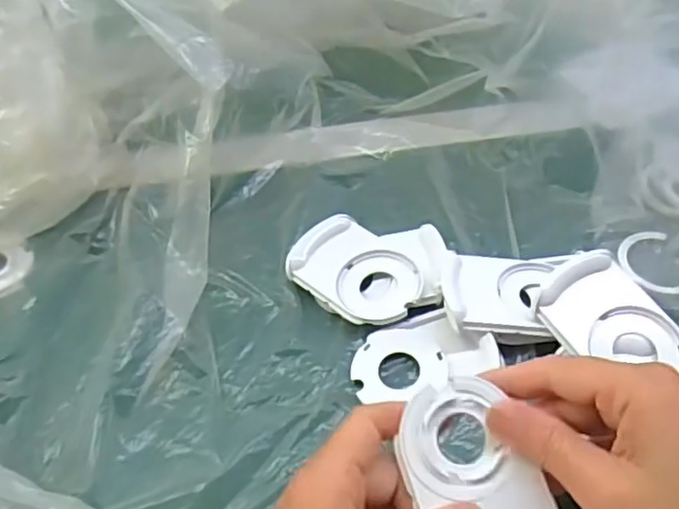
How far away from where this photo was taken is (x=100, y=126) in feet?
1.591

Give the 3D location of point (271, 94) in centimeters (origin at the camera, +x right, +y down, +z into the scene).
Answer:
(-4.6, -10.8, 44.7)

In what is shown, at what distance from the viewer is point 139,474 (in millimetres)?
339

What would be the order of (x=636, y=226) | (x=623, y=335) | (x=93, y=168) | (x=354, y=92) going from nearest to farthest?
1. (x=623, y=335)
2. (x=636, y=226)
3. (x=93, y=168)
4. (x=354, y=92)

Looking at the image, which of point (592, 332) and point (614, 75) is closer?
point (592, 332)

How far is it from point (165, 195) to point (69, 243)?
77 millimetres

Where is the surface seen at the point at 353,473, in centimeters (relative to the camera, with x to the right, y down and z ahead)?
(0.6, 8.6, 25.9)

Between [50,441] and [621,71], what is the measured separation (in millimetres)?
501

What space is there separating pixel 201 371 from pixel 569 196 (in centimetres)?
27.3

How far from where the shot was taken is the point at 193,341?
1.292 feet

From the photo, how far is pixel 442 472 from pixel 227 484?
0.115 metres

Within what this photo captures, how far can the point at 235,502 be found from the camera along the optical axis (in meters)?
0.328

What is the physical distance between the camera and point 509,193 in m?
0.455

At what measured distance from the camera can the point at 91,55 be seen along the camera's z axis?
1.623 ft

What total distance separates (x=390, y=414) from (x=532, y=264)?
0.163 meters

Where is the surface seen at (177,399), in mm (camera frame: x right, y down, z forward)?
(-90, 81, 372)

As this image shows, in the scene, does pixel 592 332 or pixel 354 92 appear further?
pixel 354 92

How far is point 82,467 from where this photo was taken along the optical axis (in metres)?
0.337

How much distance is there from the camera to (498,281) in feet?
1.270

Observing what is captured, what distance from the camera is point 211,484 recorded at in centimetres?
32.7

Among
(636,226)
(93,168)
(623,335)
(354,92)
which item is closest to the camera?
(623,335)

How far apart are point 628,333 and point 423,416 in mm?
141

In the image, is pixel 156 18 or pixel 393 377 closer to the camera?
pixel 393 377
